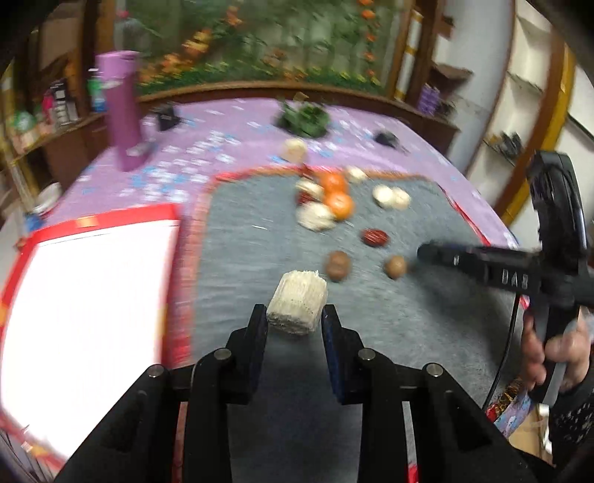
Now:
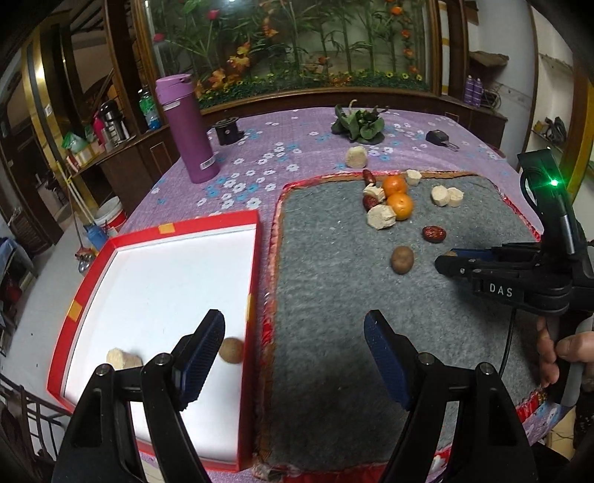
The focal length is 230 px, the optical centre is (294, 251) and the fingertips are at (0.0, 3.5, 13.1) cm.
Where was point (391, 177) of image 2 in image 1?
[331, 174]
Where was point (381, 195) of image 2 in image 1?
[318, 192]
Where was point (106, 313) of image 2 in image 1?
[24, 313]
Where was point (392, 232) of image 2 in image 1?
[327, 234]
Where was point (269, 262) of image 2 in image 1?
[185, 264]
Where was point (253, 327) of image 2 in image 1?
[163, 342]
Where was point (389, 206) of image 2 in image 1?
[326, 205]
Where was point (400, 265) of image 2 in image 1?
[335, 272]
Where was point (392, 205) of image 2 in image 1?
[330, 204]
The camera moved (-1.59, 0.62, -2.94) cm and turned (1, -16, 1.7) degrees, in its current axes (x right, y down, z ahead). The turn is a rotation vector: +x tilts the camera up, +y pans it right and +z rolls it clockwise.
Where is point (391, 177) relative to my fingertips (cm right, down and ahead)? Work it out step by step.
Match in image 1: (331, 174)
Lens distortion: too large to triangulate
Estimated depth ≈ 27.4 cm
Right of the camera ≈ 12.9 cm
Down from the camera ≈ -9.8 cm
From the fingertips = (right, down, depth) − fingertips = (12.9, -9.8, 27.4) − (0.0, 3.5, 13.1) = (12.9, -13.3, 14.3) cm
Between the fingers? no
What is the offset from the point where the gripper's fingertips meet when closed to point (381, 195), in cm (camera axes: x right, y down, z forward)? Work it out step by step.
Match in image 1: (318, 192)
Lens distortion: small
Corrected for the turn = (318, 192) rotated by (-1, 16, -1.7) degrees = (385, 191)
Parallax in x = 385 − 381 = 4 px, too small to triangulate
Estimated depth ≈ 27.8 cm
Right of the camera ≈ 11.4 cm
Down from the camera ≈ -7.3 cm
From the fingertips = (right, down, depth) − fingertips = (11.4, -7.3, 27.8) − (0.0, 3.5, 13.1) = (11.4, -10.8, 14.7) cm
Between the fingers? no
